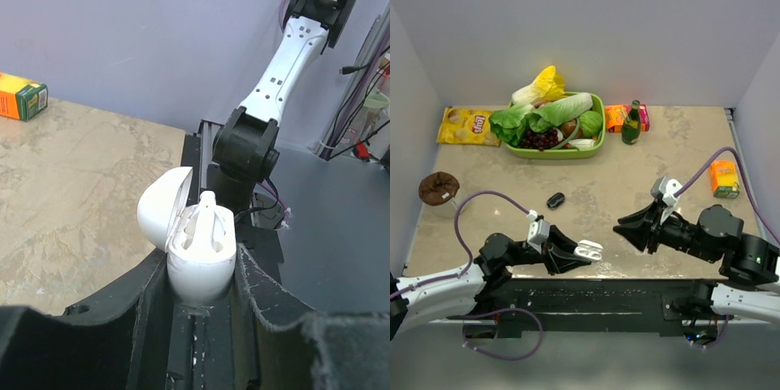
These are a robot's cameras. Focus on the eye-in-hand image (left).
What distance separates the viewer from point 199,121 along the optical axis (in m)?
0.736

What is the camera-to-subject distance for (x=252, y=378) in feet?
0.197

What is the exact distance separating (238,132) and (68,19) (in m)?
0.448

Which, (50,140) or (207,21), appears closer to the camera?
(50,140)

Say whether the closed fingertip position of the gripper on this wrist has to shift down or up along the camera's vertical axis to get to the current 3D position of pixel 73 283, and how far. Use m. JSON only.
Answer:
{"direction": "down", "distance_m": 0.070}

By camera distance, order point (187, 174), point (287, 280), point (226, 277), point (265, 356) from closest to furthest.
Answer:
point (265, 356) < point (226, 277) < point (187, 174) < point (287, 280)

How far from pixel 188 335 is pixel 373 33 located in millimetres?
640

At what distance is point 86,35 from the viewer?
64.1 centimetres

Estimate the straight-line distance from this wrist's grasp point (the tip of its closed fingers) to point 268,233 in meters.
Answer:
0.344

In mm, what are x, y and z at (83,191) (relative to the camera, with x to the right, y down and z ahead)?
(-160, -5, 469)

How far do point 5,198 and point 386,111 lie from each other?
80.9cm

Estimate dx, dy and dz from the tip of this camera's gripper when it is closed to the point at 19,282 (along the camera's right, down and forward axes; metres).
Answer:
(-0.184, 0.064, 0.189)

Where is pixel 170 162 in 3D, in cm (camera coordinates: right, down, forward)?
(-4.3, -6.0, 58.3)

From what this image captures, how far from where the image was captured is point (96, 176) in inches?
19.72

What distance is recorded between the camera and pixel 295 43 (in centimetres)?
43.9

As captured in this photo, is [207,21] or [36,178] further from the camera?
[207,21]

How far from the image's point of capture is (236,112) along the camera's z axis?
1.372 feet

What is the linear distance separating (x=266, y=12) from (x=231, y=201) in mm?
389

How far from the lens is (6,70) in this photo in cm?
69.2

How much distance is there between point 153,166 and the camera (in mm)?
558

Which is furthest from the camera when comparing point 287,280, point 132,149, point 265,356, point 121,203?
point 132,149

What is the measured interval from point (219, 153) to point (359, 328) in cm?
39.9

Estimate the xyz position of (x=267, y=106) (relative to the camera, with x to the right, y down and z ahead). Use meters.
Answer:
(0.097, -0.119, 0.416)

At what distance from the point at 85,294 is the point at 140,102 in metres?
0.486

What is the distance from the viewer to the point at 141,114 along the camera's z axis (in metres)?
0.732

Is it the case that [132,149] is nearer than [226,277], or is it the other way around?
[226,277]

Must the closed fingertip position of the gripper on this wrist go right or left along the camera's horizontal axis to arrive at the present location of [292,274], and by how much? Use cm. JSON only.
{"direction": "right", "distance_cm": 12.9}
